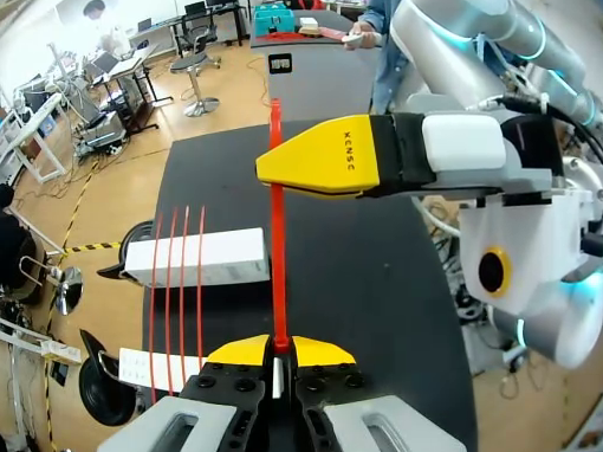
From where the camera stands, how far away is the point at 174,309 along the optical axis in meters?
0.45

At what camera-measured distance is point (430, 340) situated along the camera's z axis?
43.3 cm

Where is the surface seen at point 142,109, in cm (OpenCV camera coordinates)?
(-182.5, -138.0, 225.7)

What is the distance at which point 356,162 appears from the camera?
0.10m

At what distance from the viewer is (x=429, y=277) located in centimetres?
51.0

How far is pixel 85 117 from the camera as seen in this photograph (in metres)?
1.64

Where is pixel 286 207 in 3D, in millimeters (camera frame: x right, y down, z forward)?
(-35, -44, 601)

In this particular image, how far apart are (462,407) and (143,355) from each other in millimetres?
631

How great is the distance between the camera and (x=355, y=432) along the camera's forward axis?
0.04 metres

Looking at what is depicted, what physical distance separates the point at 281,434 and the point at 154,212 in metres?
1.65

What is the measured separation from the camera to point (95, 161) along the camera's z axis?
1.90 metres

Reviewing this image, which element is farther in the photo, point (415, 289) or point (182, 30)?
point (182, 30)

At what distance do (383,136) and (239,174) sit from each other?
0.60 m

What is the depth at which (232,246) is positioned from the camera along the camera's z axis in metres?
0.42

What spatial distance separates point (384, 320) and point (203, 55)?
7.881 ft

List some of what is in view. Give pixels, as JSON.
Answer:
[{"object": "red tape", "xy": [279, 269]}]

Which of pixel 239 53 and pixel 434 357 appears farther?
pixel 239 53
